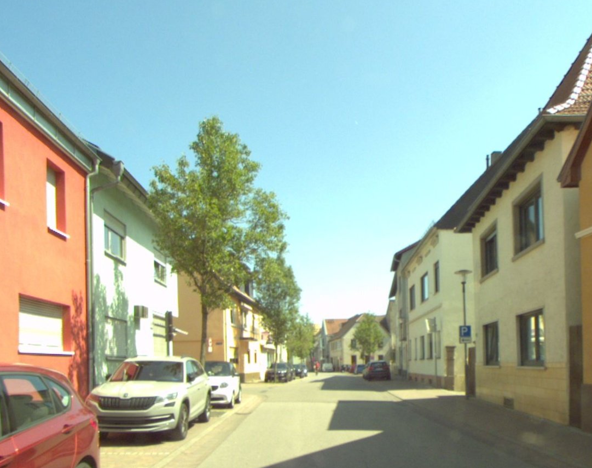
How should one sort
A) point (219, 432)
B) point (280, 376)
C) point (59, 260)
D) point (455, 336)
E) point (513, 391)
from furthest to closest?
1. point (280, 376)
2. point (455, 336)
3. point (513, 391)
4. point (59, 260)
5. point (219, 432)

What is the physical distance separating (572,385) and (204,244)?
30.8 ft

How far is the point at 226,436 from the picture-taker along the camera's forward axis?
10.8 meters

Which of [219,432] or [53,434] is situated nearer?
[53,434]

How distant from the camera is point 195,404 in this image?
33.5 ft

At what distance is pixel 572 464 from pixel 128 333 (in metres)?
13.4

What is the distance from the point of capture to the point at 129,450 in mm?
8761

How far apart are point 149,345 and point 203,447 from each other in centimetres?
957

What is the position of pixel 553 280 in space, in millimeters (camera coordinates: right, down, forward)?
(5944, 1086, 11473)

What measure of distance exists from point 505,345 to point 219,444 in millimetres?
9349

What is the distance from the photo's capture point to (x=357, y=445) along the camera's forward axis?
12.8 meters

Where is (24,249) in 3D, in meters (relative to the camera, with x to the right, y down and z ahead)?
(-5.68, 0.38, 10.80)

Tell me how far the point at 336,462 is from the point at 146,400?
14.5ft

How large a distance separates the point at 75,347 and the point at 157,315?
24.2ft

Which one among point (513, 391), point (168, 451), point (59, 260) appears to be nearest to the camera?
point (168, 451)

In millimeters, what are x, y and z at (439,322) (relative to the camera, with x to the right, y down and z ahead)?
(7665, 4660, 26070)

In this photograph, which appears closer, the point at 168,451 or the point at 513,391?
the point at 168,451

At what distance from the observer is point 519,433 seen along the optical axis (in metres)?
12.6

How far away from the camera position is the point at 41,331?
11.4 metres

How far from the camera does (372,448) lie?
12514mm

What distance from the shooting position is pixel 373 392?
120ft

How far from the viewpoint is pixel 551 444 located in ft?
34.3

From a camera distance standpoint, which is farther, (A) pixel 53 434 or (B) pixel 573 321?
(B) pixel 573 321
